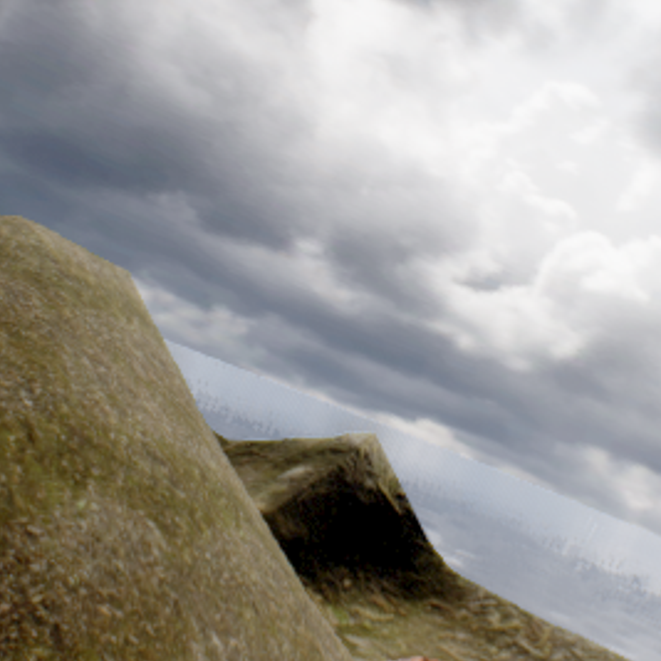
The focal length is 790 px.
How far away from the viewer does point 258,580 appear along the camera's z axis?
9.95 m

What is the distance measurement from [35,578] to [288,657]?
3484 millimetres

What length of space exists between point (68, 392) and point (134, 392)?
146 cm

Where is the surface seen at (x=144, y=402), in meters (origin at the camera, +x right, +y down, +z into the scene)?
(-2.30, 0.81, 10.37)

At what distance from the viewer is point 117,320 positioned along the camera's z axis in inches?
454

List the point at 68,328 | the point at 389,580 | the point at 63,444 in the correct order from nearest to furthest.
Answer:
the point at 63,444, the point at 68,328, the point at 389,580

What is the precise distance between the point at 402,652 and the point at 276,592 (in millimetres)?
16496

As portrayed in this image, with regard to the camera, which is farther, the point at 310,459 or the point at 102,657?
the point at 310,459

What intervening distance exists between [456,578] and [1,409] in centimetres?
2399

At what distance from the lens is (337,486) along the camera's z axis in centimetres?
2967

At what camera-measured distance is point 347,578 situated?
1075 inches

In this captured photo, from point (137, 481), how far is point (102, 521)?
96 cm

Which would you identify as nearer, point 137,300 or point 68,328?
point 68,328

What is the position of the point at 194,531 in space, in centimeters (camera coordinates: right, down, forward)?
(-145, 209, 918)

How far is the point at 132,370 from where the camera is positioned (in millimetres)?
10763

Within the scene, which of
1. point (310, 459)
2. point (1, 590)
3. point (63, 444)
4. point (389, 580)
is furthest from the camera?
point (310, 459)

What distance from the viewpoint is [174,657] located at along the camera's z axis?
7.60 metres

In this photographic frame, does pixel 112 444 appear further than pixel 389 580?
No

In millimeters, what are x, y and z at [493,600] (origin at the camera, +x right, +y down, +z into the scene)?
(5699, 8946, 28521)

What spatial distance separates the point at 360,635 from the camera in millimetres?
25634

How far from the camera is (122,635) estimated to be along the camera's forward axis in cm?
726

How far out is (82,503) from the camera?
25.8 feet

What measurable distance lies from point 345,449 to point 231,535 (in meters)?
21.4
